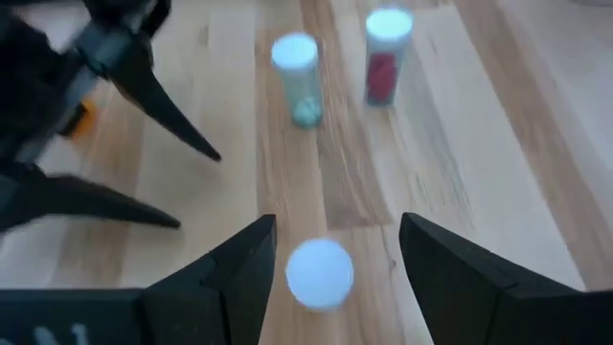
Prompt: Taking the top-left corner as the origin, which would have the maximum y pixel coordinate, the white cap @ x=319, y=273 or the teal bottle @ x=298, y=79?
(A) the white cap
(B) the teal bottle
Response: A

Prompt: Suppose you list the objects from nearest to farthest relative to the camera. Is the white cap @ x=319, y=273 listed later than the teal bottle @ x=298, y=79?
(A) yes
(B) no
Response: B

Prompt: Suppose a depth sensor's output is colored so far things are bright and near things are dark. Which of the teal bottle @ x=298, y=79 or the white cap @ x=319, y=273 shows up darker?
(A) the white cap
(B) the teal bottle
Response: A

